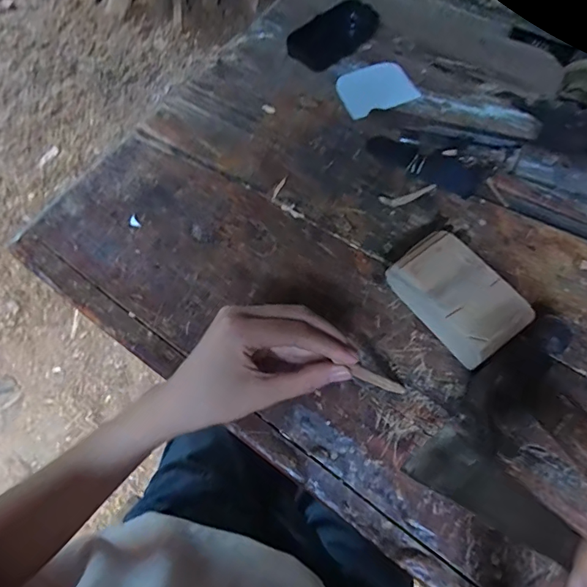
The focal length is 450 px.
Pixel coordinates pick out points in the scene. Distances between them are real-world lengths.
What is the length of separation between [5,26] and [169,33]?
29.27 inches

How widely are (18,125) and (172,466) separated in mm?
1618

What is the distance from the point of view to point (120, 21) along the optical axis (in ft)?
6.20

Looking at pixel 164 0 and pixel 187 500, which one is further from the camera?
pixel 164 0

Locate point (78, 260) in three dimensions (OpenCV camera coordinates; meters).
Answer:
(-0.198, -0.030, 0.407)

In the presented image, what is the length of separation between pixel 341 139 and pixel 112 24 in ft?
6.21

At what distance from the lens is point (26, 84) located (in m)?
1.75

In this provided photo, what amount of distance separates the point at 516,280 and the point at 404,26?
34.0 centimetres

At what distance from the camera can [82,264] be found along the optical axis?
406 mm

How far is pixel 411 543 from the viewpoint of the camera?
0.32 metres

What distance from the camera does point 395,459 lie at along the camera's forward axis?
0.33 meters

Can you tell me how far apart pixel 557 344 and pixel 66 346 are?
1282 millimetres

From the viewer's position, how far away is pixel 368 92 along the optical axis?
484 mm

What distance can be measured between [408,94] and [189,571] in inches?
19.26

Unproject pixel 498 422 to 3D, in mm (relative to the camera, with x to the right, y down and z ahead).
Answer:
(155, 98, 341)

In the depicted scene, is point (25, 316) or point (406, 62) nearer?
point (406, 62)

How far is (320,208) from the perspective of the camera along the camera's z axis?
429 mm

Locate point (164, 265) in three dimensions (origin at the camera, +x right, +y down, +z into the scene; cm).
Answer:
(-11.6, -2.5, 40.0)

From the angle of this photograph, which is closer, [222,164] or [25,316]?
[222,164]

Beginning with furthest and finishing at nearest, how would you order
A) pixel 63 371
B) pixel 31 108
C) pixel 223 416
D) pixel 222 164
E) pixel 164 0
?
pixel 164 0 → pixel 31 108 → pixel 63 371 → pixel 222 164 → pixel 223 416

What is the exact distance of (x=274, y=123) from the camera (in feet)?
1.56

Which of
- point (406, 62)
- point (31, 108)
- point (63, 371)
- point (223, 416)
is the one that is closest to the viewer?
point (223, 416)

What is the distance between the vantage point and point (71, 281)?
39.6 cm
